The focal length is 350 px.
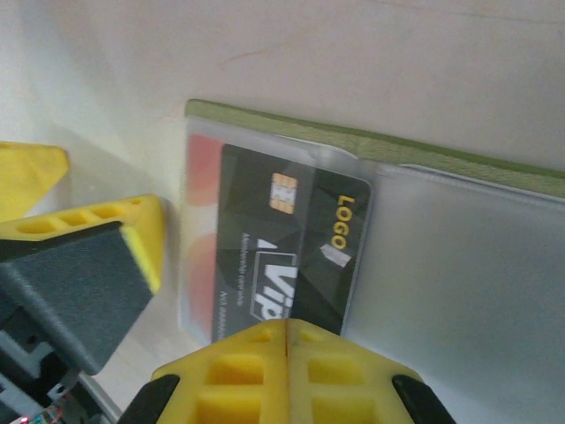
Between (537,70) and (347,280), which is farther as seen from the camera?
(347,280)

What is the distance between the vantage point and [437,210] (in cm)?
8.8

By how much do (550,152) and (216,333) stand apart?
0.418 feet

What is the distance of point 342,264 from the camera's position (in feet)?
0.345

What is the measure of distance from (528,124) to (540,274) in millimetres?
34

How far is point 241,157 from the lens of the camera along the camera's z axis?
11.8cm

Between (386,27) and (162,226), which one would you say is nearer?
(386,27)

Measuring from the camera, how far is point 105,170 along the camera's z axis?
18.8 centimetres

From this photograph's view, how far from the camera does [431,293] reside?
0.091 meters

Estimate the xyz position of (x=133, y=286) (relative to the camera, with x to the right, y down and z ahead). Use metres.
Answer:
(-0.056, 0.028, 0.130)

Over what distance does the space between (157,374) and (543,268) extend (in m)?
0.086

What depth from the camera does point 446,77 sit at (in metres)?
0.084

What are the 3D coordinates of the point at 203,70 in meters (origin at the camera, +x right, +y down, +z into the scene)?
(-0.029, -0.053, 0.129)

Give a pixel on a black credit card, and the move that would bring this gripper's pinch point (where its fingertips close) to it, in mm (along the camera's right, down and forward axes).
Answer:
(292, 238), offset (2, -25, 18)

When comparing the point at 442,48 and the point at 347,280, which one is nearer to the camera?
the point at 442,48

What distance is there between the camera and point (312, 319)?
0.375 ft

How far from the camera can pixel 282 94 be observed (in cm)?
11.1
